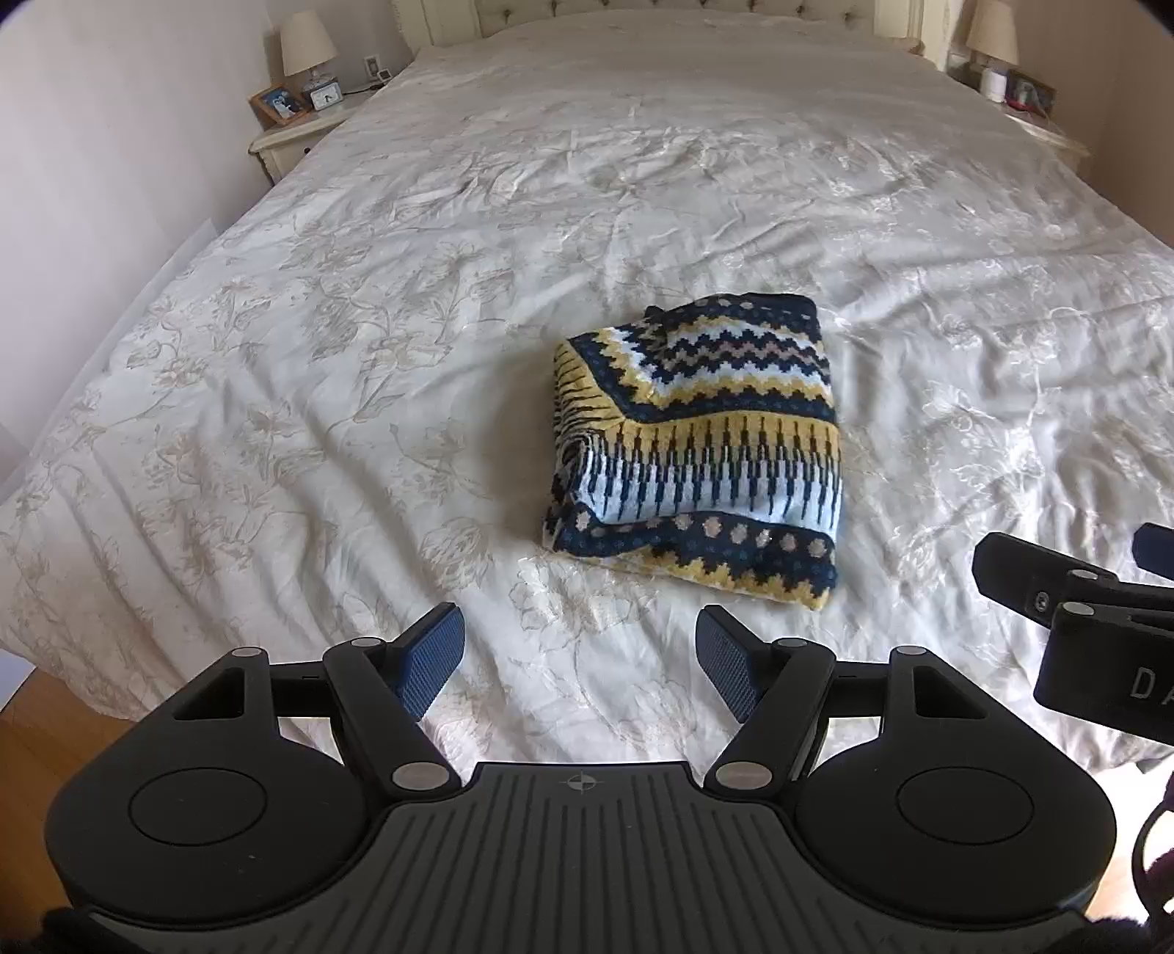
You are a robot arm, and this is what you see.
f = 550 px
For this photo, is the cream floral-embroidered bedspread at <312, 452> or the knitted garment at <698, 439> closer to the camera?

the knitted garment

Confirm or deny: the knitted garment at <698, 439> is wider than 42 centimeters.

no

